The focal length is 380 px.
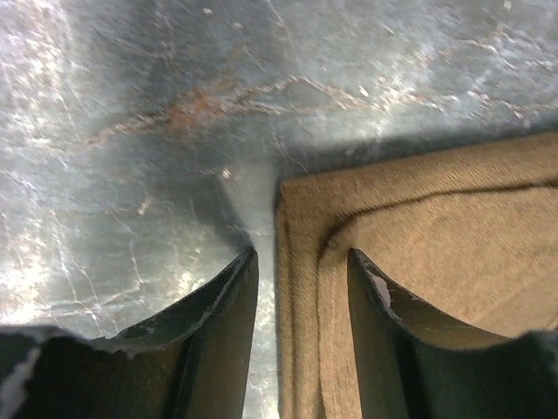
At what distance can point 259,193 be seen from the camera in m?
0.133

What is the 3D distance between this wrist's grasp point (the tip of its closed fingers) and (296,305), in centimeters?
3.4

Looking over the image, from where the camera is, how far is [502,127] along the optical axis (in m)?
0.144

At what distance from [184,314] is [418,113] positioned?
100 mm

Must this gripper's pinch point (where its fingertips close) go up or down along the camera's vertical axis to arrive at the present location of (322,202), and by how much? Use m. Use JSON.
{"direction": "up", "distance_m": 0.021}

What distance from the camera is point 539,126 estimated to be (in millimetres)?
149

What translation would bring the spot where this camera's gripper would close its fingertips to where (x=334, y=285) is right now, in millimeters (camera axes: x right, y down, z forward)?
(16, 16, 21)

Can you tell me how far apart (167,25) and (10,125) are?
0.047 meters

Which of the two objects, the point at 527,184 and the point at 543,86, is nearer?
the point at 543,86

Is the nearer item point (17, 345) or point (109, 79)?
point (17, 345)

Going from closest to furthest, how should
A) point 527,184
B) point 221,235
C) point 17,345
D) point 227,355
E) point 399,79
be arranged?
point 17,345
point 227,355
point 399,79
point 221,235
point 527,184

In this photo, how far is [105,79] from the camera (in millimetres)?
97

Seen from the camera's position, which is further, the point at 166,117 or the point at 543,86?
the point at 543,86

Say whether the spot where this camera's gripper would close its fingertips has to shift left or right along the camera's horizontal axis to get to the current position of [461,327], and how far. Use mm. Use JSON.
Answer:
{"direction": "right", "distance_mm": 28}

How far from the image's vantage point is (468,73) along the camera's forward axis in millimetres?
124

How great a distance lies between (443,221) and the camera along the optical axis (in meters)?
0.162

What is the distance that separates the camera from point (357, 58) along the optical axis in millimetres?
110

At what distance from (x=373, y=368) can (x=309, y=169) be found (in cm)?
6.9

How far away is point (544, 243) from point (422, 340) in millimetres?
182

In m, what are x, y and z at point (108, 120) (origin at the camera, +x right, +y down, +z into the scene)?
(-0.045, -0.024, 0.103)

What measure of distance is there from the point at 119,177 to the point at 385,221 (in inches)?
3.90

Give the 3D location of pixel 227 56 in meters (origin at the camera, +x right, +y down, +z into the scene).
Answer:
(-0.013, -0.040, 0.100)

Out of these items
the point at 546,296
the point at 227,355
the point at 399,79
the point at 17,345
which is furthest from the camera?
the point at 546,296

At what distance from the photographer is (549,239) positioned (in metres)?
0.196

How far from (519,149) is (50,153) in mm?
168

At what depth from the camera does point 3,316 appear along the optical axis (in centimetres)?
13.8

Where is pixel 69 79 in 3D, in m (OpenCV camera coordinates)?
(-0.051, -0.031, 0.095)
